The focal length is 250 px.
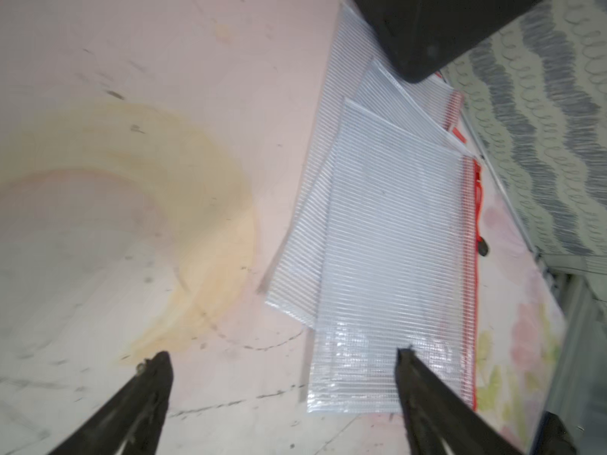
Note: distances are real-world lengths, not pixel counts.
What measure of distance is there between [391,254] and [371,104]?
132mm

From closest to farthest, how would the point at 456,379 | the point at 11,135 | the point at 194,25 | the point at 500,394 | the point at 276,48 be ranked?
the point at 11,135, the point at 194,25, the point at 276,48, the point at 456,379, the point at 500,394

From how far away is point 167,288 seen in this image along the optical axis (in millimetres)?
148

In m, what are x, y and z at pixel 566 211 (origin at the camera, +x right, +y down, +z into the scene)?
(0.353, -0.021, 0.374)

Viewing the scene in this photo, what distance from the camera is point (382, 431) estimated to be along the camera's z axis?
0.724 feet

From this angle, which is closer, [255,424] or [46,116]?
[46,116]

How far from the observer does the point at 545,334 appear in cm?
37.5

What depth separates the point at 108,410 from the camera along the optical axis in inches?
2.55

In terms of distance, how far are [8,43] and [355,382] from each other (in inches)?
11.72

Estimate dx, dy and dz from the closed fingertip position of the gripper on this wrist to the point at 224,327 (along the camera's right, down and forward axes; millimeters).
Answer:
(-44, 12, 66)

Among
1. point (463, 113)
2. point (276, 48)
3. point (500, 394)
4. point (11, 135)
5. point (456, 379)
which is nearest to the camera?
point (11, 135)

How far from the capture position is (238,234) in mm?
172

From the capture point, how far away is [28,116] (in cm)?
12.1

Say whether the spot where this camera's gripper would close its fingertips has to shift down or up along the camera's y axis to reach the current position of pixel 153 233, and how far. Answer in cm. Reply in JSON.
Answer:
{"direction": "up", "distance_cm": 4.5}

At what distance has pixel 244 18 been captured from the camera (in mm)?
186

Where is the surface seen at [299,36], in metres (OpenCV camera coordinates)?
(-0.004, -0.150, 0.210)

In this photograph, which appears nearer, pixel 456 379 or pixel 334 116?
pixel 334 116

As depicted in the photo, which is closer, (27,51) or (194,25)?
(27,51)

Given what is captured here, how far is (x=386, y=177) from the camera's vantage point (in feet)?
0.796

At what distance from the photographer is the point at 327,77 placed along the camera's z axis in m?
0.220

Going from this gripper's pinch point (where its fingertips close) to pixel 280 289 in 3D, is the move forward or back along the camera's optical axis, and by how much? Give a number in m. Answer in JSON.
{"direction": "forward", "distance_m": 0.087}

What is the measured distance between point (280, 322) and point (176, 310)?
0.231 ft

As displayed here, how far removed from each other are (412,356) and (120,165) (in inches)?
6.68

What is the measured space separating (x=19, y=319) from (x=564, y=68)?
1.645 ft

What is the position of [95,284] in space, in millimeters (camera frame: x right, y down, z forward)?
(-114, 29, 130)

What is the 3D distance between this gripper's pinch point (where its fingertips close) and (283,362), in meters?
0.094

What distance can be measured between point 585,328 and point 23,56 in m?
0.688
